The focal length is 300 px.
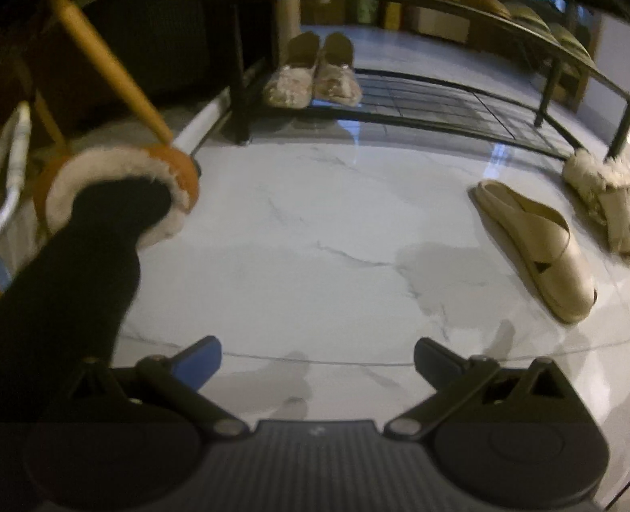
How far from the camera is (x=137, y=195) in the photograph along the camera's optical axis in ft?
0.911

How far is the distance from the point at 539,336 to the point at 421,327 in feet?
0.460

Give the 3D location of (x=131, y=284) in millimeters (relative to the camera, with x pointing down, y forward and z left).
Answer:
(26, 248, 176)

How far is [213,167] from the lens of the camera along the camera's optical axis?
1.372 ft

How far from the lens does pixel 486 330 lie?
24.7 cm

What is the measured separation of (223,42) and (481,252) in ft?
1.492

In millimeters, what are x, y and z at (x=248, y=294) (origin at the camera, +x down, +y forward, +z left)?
(36, 275, 63)

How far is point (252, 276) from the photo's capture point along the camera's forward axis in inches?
11.34

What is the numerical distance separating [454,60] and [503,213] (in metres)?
1.403

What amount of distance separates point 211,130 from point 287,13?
0.494 meters

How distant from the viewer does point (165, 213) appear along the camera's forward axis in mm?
315

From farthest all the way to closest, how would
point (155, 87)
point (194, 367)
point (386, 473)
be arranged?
point (155, 87) > point (194, 367) > point (386, 473)

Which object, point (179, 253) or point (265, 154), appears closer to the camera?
point (179, 253)

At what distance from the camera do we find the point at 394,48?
123.3cm

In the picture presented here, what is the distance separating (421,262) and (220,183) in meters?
0.280

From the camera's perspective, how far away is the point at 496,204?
1.099ft

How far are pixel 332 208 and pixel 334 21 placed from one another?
2.680 meters

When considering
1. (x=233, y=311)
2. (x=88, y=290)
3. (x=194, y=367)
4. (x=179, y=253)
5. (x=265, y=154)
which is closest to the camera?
(x=194, y=367)

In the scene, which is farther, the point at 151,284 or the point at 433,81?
the point at 433,81

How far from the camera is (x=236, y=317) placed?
0.848 feet

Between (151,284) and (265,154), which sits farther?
(265,154)

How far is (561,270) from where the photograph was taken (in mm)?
241

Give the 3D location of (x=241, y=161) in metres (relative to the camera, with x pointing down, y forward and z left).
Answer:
(-0.142, 0.425, 0.110)
